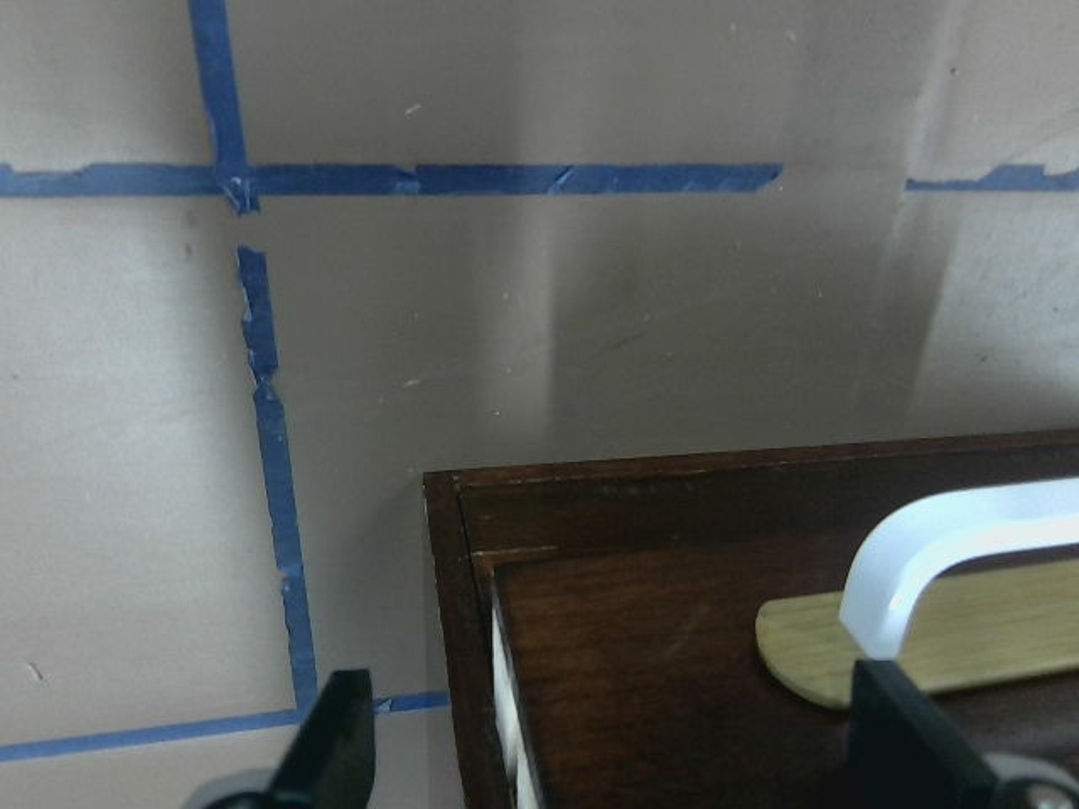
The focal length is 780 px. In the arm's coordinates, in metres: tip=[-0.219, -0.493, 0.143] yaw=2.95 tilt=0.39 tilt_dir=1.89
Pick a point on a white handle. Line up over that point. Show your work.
White handle: at (938, 531)
Spot straight below the gripper: (495, 386)
Error right in the picture ~ 0.089 m
Error up in the picture ~ 0.010 m, after correcting for the viewing angle (in raw pixels, the point is below the landing spot)
Picture right, in the arm's axes = (cos(yaw), sin(yaw)) = (cos(2.95), sin(2.95)) = (-0.982, 0.190)
Picture up, in the arm's axes = (-sin(yaw), cos(yaw)) = (-0.190, -0.982)
Move = error right * picture right + error up * picture up = 0.089 * (-0.982, 0.190) + 0.010 * (-0.190, -0.982) = (-0.089, 0.007) m
Target = tip + move = (-0.219, -0.493) + (-0.089, 0.007) = (-0.308, -0.486) m
Length of the move = sqrt((-0.089)**2 + 0.007**2) = 0.089 m
Lined up before moving (within 0.02 m)? 0.089 >= 0.02, so no
